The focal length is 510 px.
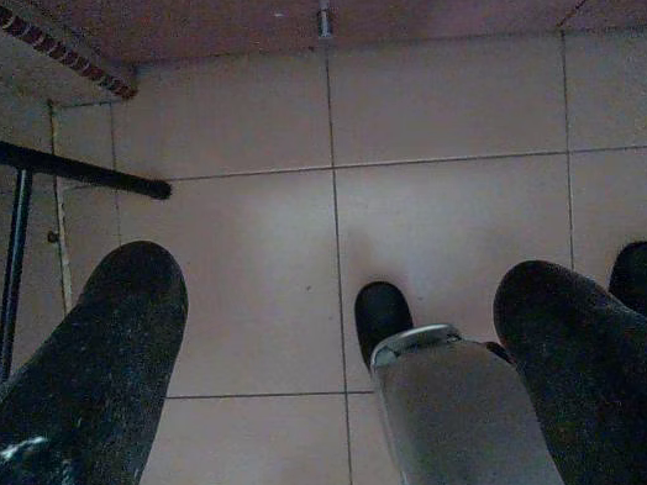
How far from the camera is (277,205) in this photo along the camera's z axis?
2.106 ft

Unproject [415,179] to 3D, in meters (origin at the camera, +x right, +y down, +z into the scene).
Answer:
(0.116, -0.079, 0.631)

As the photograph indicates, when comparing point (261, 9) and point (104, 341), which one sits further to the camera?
point (261, 9)

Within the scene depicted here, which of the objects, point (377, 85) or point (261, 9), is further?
point (377, 85)

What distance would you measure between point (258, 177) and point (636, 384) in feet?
1.959

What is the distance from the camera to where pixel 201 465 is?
2.168 ft

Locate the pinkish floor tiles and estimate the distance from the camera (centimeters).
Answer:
(446, 117), 62.2 centimeters

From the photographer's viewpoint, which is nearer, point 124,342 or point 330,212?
point 124,342

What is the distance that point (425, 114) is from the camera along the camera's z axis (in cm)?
62.2

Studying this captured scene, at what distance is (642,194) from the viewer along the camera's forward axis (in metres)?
0.616

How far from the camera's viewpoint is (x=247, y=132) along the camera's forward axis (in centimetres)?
63.5

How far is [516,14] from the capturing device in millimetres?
565

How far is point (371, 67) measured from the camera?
24.48 inches

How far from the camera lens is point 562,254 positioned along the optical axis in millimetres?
624

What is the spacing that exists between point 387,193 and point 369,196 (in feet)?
0.073

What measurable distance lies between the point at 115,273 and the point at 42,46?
506 millimetres

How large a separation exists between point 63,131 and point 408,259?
47.9 cm

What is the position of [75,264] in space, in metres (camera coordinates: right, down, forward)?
(-0.330, 0.030, 0.656)
